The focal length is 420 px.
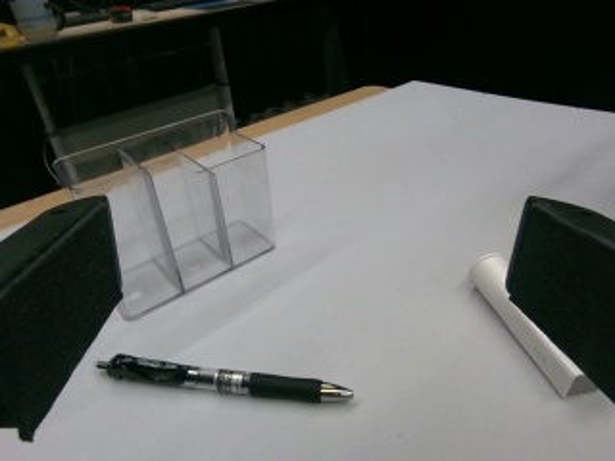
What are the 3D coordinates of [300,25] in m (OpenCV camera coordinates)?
(-0.046, -1.282, 2.609)

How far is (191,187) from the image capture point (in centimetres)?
26.8

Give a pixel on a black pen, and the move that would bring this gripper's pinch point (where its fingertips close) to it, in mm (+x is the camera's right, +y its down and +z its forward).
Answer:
[225, 377], offset (-48, 78, 113)

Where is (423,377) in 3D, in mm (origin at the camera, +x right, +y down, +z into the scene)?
(63, 80, 231)

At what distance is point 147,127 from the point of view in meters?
1.80

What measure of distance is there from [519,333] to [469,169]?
0.23 metres

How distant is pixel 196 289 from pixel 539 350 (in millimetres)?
219

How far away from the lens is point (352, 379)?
0.23m

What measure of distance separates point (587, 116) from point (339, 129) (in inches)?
11.77

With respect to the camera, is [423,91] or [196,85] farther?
[196,85]

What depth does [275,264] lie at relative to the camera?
32.3 centimetres

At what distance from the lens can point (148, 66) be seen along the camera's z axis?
2003 mm

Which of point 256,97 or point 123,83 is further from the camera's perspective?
point 256,97

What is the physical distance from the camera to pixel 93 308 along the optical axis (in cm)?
8.2

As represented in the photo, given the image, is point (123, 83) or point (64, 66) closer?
point (64, 66)

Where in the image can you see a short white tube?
(533,333)

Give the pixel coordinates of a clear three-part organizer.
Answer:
(175, 216)

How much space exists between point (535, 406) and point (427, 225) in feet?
0.55

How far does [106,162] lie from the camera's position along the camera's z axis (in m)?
0.28

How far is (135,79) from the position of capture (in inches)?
78.35
